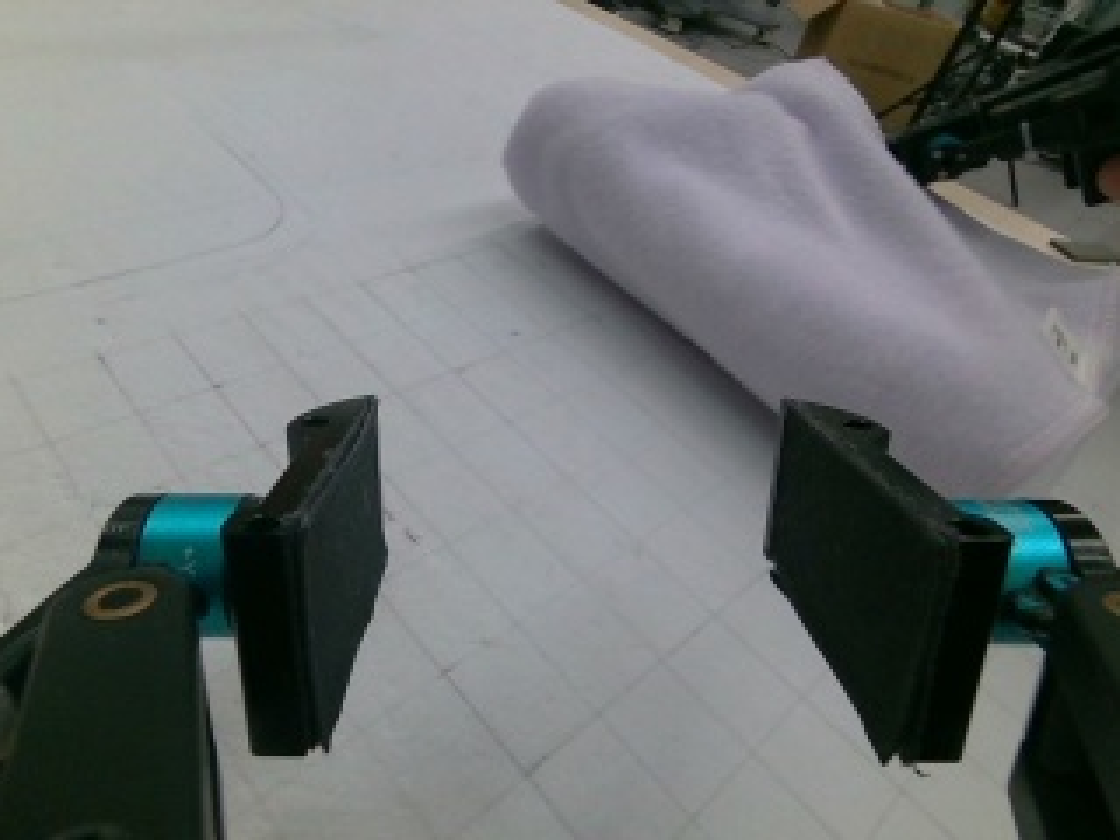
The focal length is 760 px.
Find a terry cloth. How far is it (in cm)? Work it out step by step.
Location: (733, 197)
Edge pixels: (570, 80), (1086, 430)
Span in pixels = √((1086 − 570)² + (430 − 80)²) = 624 px
Actual span ≈ 17.8 cm
Depth = focal length × actual span ÷ span in pixels = 760 × 17.8 ÷ 624 = 21.7 cm
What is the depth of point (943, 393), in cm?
19.0
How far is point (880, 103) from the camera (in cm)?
249.6
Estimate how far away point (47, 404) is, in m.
0.176
